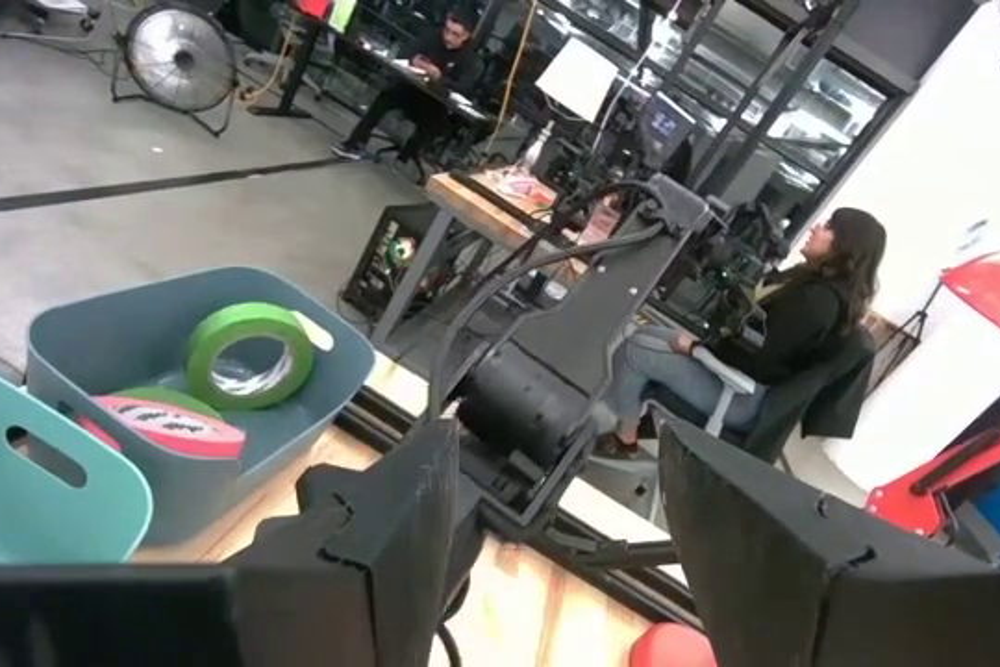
<question>If someone looks at this photo as it is, which side, right or left, should they search for the green tape roll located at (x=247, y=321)?
a) left
b) right</question>
<answer>a) left</answer>
<question>Of the two upright gridlines in a rule-of-thirds overlay, which one, right or left, is closer to the green tape roll?
a) right
b) left</question>
<answer>b) left</answer>
